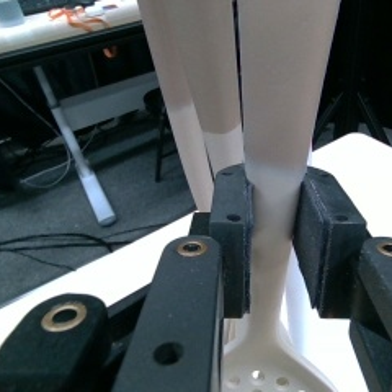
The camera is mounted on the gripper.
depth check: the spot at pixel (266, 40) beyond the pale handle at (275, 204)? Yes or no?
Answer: no
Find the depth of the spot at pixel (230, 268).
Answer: about 8 cm
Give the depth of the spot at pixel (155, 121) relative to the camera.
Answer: about 212 cm
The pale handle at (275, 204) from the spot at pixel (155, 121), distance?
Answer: about 209 cm
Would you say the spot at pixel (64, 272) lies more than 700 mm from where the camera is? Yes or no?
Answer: yes
